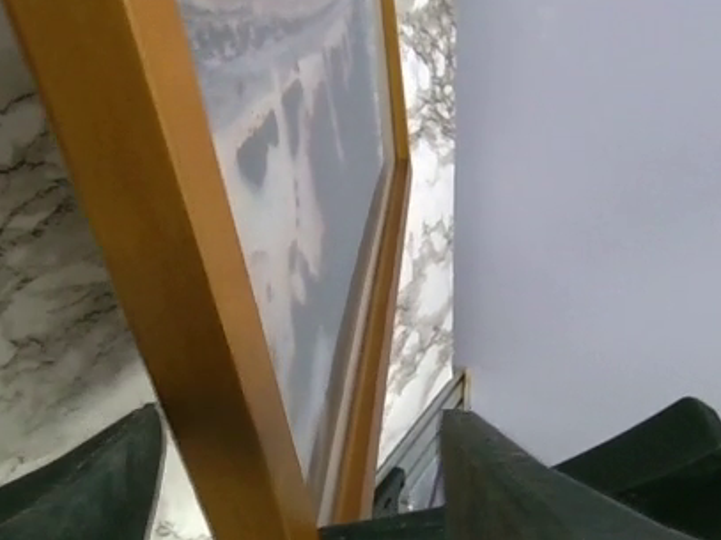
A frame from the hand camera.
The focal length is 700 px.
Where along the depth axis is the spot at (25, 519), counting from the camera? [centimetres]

8.2cm.

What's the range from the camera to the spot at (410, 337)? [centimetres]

66.2cm.

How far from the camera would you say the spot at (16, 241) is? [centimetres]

26.1cm.

